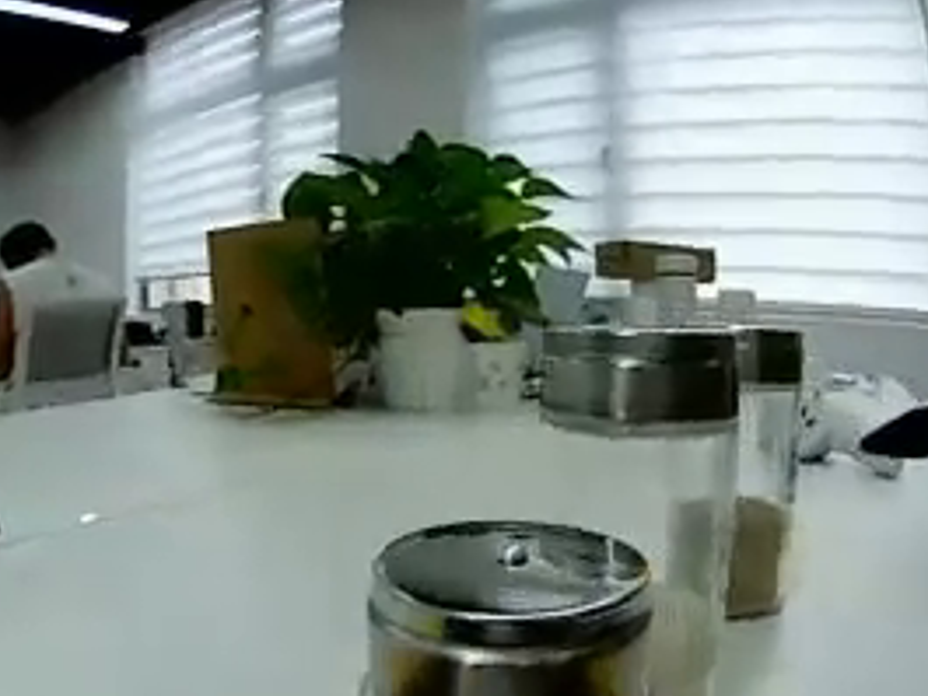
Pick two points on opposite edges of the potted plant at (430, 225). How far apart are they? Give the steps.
Actual size ≈ 30.3 cm
Edge pixels: (337, 345), (486, 154)
Apparent size = √((486 − 337)² + (345 − 154)²) = 242 px
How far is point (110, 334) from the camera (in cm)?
232.5
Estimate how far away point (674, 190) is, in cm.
231.0
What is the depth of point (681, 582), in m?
0.180
